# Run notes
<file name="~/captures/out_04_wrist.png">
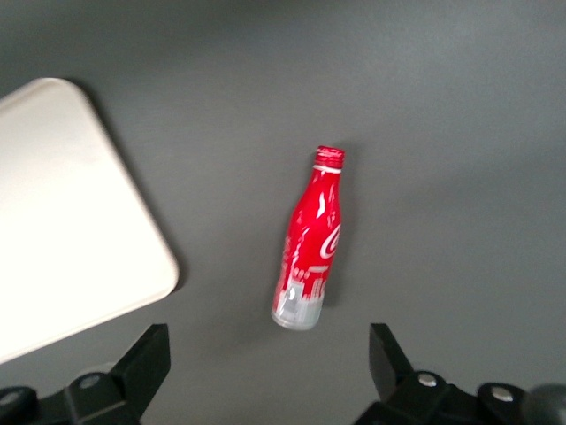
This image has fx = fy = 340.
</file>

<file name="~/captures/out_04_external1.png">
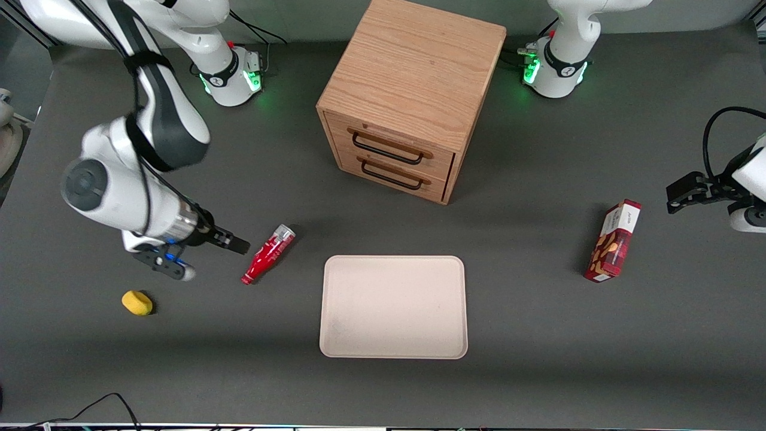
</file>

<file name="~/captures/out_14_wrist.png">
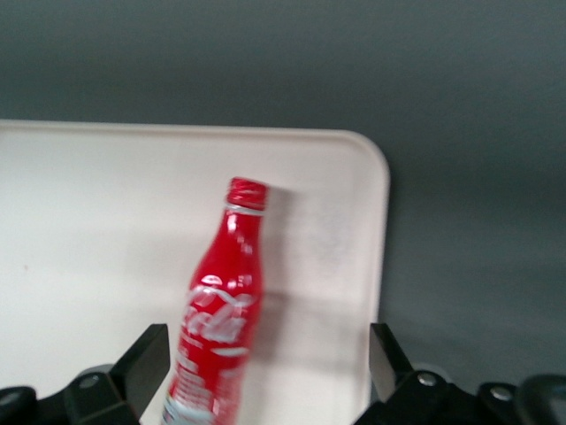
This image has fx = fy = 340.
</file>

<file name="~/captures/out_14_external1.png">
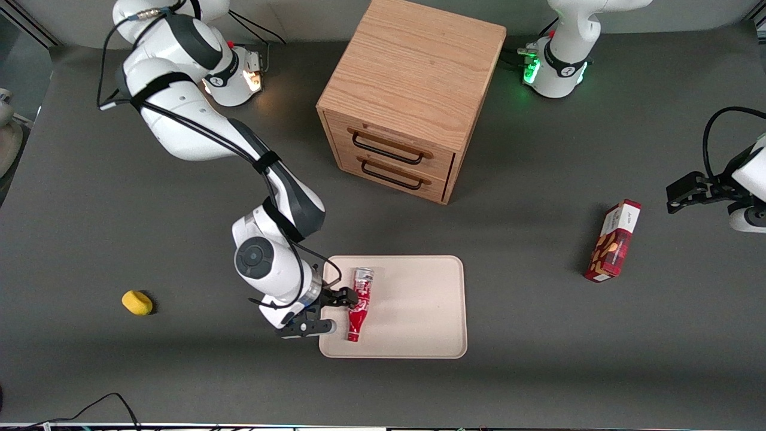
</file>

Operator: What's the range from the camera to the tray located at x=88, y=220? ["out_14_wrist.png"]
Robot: 11.8 in from the camera.
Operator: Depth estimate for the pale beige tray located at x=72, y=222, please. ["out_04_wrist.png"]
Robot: 15.3 in, roughly.
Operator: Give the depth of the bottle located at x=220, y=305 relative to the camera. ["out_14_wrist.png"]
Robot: Roughly 8.7 in from the viewpoint.
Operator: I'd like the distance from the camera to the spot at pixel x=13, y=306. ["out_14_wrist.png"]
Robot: I'd estimate 12.2 in.
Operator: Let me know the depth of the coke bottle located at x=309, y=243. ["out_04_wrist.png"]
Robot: The depth is 13.0 in.
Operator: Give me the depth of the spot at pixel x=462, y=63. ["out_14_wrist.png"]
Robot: Around 9.7 in.
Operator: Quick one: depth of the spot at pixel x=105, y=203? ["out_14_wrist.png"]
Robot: Looks like 11.7 in.
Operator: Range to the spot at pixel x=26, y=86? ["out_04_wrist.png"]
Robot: The camera is 14.0 in from the spot at pixel x=26, y=86.
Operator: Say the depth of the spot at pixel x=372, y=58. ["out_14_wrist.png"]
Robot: I'd estimate 10.1 in.
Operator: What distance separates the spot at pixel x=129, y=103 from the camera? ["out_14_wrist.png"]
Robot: Somewhere near 11.7 in.
